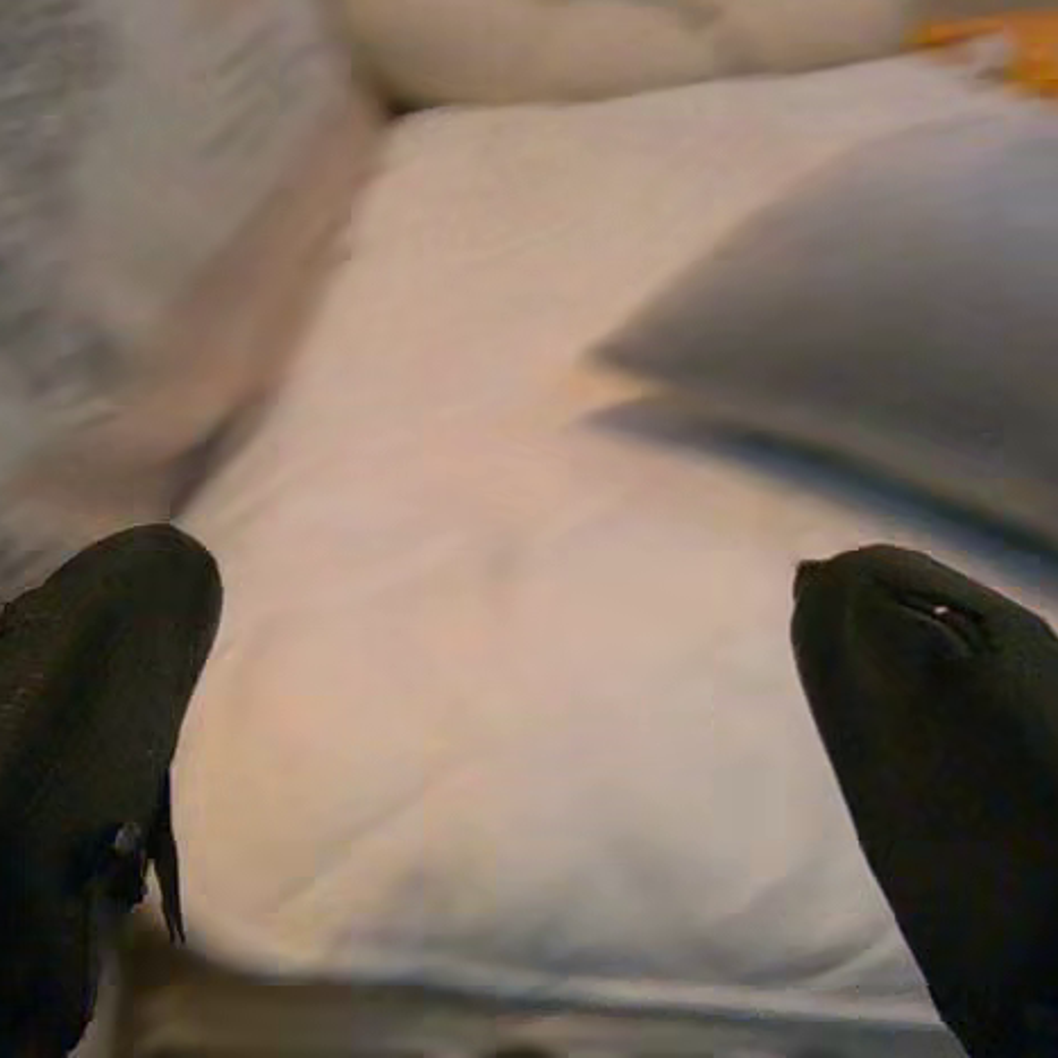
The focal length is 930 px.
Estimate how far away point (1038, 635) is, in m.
0.076
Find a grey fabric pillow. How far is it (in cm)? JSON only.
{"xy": [929, 320], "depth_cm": 37.2}
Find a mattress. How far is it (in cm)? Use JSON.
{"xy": [501, 753], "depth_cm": 35.6}
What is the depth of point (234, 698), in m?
0.386
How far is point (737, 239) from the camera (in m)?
0.454
